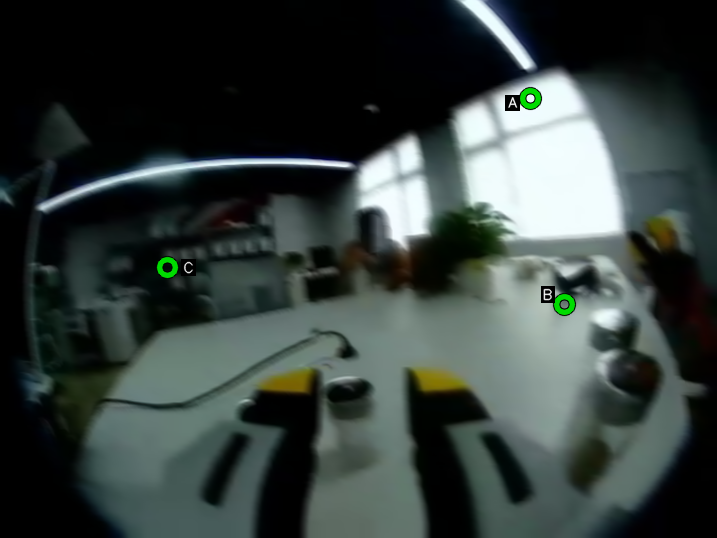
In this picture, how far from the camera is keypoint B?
49.8 cm
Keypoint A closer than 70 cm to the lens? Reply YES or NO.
NO
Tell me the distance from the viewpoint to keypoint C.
366.5 cm
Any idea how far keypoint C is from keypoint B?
575.0 cm
